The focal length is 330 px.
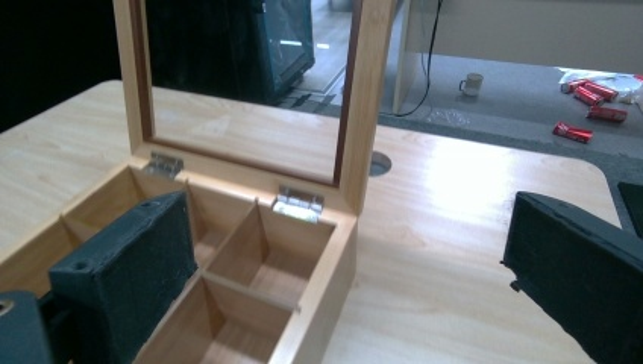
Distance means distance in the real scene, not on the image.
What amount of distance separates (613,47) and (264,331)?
5.264 feet

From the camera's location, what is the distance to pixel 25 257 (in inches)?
9.26

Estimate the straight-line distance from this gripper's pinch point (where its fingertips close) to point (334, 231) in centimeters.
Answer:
13.3

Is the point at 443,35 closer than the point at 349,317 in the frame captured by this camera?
No

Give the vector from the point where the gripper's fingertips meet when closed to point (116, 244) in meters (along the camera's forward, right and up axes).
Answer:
(-0.048, -0.049, -0.006)

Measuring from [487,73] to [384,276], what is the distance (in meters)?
2.10

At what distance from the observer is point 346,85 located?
0.22 metres

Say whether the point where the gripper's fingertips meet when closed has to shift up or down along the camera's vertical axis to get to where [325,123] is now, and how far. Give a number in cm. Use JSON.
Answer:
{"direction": "up", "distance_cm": 5.6}

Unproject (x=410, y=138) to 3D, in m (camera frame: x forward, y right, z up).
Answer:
(0.434, 0.118, 0.056)

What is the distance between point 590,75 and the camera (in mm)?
1859

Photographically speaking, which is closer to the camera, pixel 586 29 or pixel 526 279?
pixel 526 279

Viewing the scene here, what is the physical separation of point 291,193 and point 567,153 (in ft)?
5.23

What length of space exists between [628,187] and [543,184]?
123.0cm

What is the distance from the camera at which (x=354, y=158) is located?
0.23m

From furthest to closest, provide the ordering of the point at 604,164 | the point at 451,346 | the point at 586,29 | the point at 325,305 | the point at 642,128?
the point at 642,128, the point at 604,164, the point at 586,29, the point at 451,346, the point at 325,305

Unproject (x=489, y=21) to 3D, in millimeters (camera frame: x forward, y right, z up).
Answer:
(1297, 667, 633)

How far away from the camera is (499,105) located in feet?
5.68

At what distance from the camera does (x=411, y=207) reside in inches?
13.56

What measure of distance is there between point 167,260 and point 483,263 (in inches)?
11.13

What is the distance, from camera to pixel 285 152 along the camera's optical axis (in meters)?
0.27

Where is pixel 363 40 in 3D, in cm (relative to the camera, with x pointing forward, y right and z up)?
(20.3, 2.6, 8.7)

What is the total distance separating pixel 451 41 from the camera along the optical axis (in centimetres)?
139.7

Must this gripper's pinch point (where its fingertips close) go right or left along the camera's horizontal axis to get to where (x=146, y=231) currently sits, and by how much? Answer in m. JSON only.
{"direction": "left", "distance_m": 0.046}

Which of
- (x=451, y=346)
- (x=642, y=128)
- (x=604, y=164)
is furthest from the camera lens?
(x=642, y=128)

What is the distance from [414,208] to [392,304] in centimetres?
11.1

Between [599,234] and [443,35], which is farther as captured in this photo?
[443,35]

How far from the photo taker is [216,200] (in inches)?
10.97
